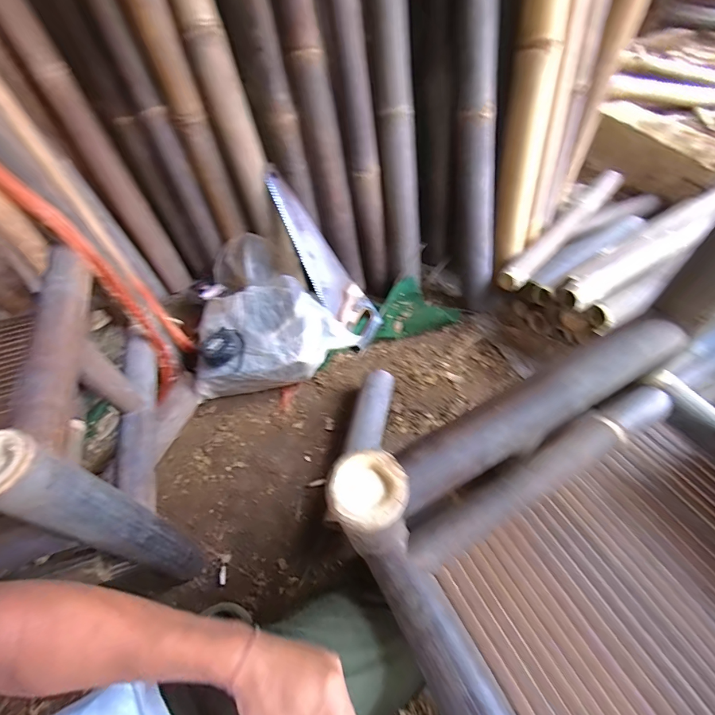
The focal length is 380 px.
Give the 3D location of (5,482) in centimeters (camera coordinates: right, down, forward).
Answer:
(-33.1, 11.8, 36.1)

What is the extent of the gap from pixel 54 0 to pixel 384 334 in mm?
1006

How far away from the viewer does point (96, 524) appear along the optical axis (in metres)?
0.467

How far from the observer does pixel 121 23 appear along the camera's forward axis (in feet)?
2.540

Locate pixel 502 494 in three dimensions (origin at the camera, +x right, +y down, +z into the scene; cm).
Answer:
(18.1, 17.1, 48.0)

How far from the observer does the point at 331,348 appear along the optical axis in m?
0.932

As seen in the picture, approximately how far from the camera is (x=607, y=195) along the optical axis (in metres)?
1.180

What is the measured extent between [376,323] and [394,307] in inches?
2.73

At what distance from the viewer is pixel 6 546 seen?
473 mm

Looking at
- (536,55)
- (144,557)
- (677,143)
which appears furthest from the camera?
(677,143)

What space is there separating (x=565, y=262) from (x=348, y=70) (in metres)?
0.689

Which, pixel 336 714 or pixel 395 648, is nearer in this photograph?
pixel 336 714

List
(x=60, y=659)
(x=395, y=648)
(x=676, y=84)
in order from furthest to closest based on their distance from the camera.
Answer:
(x=676, y=84)
(x=395, y=648)
(x=60, y=659)

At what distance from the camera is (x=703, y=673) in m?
0.382

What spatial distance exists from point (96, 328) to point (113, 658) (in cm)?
99.2

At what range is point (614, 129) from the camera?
118.9cm

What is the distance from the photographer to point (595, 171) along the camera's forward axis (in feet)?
4.151

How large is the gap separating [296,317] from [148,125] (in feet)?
1.794

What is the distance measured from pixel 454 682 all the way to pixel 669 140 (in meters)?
1.567

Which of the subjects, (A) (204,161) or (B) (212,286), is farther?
(B) (212,286)

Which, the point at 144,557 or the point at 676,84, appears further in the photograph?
the point at 676,84

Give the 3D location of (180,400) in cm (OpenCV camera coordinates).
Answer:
(-40.6, 9.8, 88.2)

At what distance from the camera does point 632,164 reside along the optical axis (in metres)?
1.176
